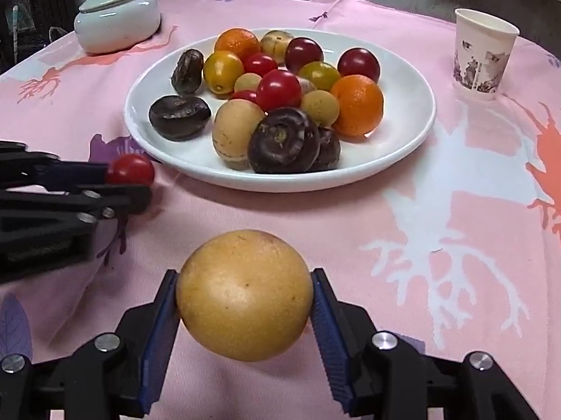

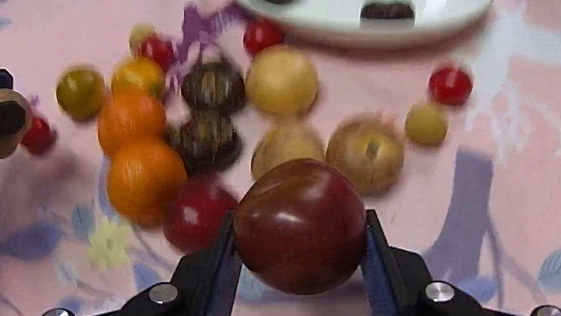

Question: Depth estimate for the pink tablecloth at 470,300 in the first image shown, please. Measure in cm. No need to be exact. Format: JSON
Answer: {"answer_cm": 14}

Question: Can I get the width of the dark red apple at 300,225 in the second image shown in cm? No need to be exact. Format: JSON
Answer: {"answer_cm": 4}

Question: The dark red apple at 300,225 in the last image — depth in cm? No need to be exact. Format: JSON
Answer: {"answer_cm": 9}

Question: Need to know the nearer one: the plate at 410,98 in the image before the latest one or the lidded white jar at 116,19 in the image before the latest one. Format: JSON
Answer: {"answer": "plate"}

